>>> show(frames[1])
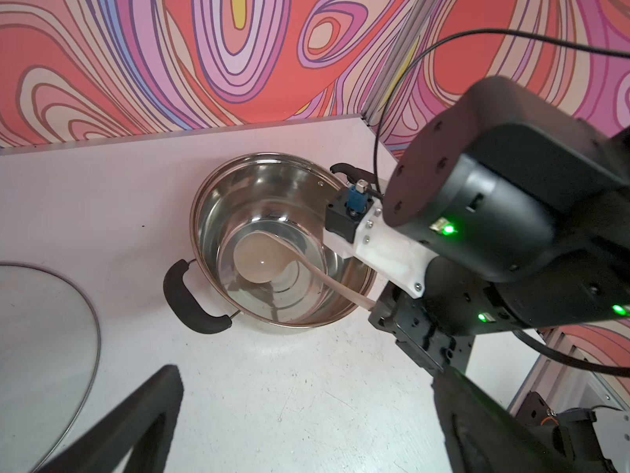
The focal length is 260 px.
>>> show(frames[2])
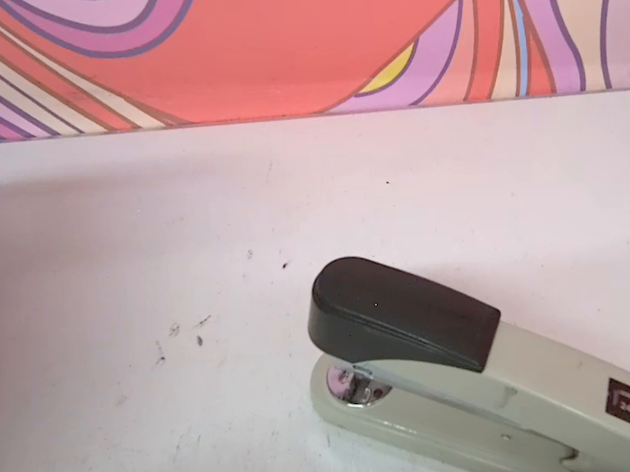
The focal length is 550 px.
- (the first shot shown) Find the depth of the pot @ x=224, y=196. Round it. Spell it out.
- thirty-eight centimetres
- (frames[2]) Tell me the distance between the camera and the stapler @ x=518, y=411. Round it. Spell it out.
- seventeen centimetres
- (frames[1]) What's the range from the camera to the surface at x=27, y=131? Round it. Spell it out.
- forty-one centimetres
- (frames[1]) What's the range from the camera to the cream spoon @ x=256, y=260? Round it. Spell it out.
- thirty-eight centimetres
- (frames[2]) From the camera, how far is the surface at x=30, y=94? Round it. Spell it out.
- forty-six centimetres
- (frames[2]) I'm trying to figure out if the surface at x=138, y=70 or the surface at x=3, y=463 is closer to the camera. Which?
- the surface at x=3, y=463
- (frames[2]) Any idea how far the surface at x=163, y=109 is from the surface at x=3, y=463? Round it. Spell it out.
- twenty-eight centimetres
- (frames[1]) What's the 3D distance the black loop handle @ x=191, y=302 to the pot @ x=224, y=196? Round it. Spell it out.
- seventeen centimetres
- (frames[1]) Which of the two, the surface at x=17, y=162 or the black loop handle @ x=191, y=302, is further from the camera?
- the surface at x=17, y=162
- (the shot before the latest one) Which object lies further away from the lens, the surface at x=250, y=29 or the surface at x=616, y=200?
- the surface at x=250, y=29
